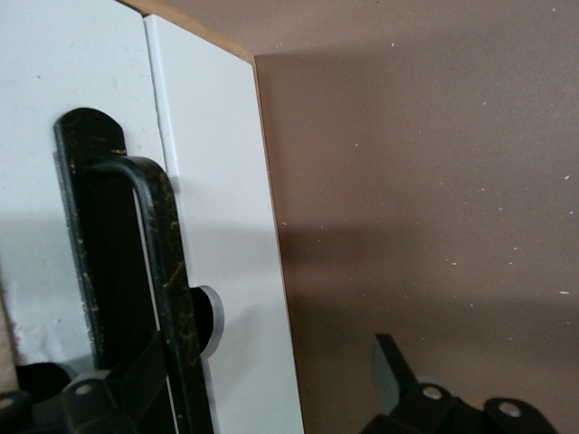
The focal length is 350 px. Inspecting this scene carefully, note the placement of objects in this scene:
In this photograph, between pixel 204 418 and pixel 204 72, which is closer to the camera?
pixel 204 418

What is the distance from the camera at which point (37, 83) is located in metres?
0.124

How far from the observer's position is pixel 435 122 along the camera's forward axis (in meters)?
0.231

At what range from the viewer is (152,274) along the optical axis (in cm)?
12.8

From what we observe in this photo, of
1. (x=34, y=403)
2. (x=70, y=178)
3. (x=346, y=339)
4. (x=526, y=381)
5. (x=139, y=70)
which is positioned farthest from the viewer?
(x=346, y=339)

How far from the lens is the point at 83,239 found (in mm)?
130

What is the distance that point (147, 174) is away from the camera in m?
0.125

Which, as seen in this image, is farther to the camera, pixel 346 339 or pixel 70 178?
pixel 346 339

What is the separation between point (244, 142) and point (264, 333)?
0.136m

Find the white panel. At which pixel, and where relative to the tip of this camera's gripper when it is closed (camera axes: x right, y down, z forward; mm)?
(226, 226), offset (-30, -59, 53)

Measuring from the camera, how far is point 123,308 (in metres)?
0.143

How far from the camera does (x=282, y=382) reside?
0.270 meters

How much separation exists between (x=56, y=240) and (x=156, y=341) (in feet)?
0.171

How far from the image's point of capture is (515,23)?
0.678ft

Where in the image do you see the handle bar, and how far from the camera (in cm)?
[156,262], 12.6 cm

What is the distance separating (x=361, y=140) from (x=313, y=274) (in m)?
0.110

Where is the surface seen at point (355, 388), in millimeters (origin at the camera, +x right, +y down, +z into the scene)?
(50, 134, 280)

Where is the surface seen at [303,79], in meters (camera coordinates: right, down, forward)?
(0.008, -0.107, 0.264)

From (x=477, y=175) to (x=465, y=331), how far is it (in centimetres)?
10.6
